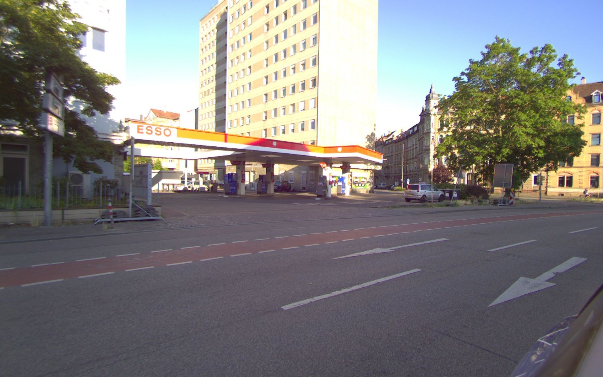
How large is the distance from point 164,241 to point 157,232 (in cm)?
158

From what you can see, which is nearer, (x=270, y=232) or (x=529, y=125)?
(x=270, y=232)

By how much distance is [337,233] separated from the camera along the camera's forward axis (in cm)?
1008

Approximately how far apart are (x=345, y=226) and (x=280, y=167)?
118ft

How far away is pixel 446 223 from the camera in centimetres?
1296

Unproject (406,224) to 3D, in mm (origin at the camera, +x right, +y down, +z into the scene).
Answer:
(4454, 1540, 12714)

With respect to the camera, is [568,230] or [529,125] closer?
[568,230]

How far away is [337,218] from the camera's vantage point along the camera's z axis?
14761 millimetres

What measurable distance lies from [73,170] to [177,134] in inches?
222

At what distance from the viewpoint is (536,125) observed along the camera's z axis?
3203cm

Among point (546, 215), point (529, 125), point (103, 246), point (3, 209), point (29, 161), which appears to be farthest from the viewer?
point (529, 125)

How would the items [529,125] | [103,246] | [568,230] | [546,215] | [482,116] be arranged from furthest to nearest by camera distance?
[482,116], [529,125], [546,215], [568,230], [103,246]

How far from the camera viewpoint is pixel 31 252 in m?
6.90

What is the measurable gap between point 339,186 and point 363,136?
57.4 feet

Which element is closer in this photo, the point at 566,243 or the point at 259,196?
the point at 566,243

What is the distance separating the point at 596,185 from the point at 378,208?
55963 mm

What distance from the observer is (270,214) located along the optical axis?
593 inches

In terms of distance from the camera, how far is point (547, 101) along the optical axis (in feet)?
97.6

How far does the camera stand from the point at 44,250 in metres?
7.11

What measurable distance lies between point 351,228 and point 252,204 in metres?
10.0

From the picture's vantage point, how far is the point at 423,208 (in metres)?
20.8

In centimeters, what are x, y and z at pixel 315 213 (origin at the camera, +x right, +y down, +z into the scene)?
(93, 141, 1617)

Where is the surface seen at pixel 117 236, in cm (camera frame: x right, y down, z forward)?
(-523, 145, 907)
